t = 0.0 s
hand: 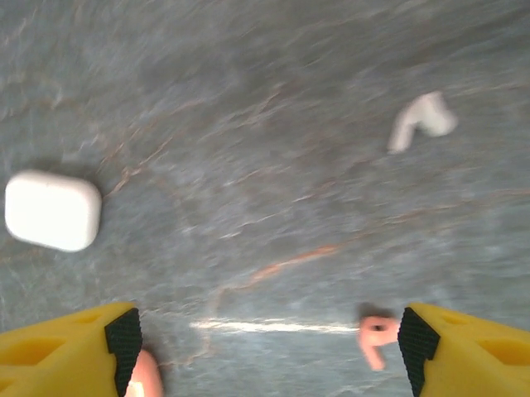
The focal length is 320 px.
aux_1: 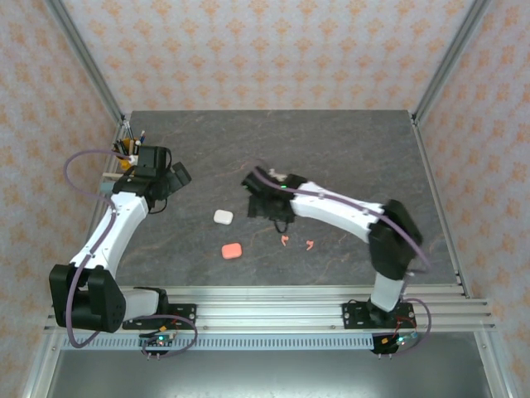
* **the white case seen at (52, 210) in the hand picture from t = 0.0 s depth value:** 192 millimeters
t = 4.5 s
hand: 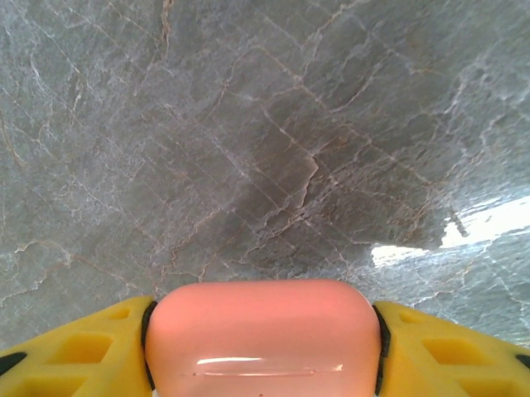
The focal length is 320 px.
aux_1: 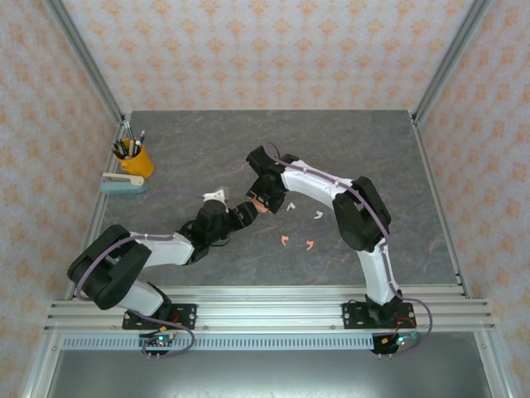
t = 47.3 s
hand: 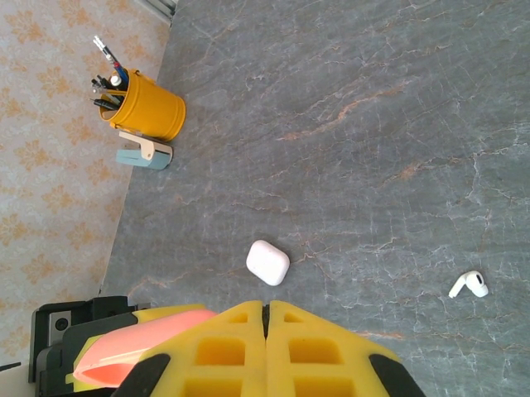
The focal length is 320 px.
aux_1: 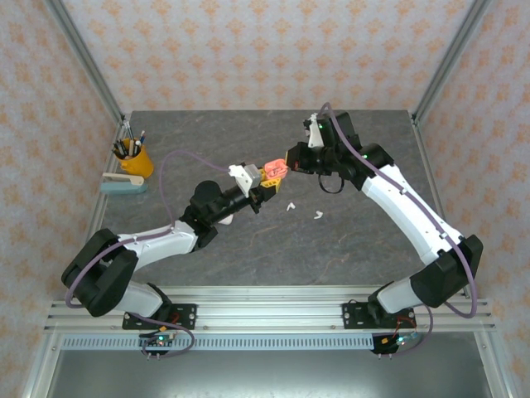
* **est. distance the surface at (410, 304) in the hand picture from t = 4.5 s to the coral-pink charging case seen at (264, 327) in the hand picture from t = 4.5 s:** 69 millimeters
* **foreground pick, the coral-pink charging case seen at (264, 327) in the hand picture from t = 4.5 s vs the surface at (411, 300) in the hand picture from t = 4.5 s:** The coral-pink charging case seen at (264, 327) in the hand picture from t = 4.5 s
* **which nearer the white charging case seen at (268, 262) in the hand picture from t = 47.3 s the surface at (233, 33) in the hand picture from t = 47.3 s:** The white charging case seen at (268, 262) in the hand picture from t = 47.3 s
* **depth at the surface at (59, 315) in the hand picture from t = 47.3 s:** 162 millimeters
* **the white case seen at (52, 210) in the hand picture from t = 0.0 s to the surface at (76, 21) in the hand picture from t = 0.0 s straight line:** 119 millimeters
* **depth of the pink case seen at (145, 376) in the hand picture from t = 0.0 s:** 195 millimeters
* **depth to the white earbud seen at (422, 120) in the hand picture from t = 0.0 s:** 162 millimeters
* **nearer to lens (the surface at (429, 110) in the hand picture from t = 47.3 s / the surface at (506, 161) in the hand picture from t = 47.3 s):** The surface at (506, 161) in the hand picture from t = 47.3 s
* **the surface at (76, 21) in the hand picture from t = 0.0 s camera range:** 201 millimeters
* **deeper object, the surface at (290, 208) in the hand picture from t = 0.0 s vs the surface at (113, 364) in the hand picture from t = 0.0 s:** The surface at (290, 208) in the hand picture from t = 0.0 s
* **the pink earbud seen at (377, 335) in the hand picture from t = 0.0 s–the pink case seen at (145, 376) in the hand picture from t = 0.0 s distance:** 139 millimeters
